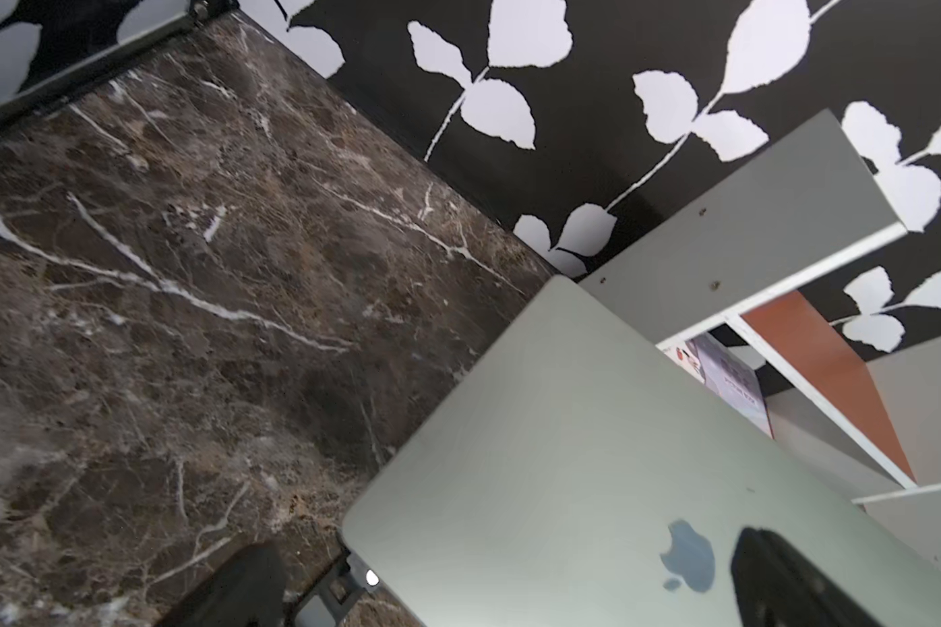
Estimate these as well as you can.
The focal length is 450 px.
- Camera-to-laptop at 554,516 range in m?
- approximately 0.22 m
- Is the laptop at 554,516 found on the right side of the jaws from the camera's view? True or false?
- true
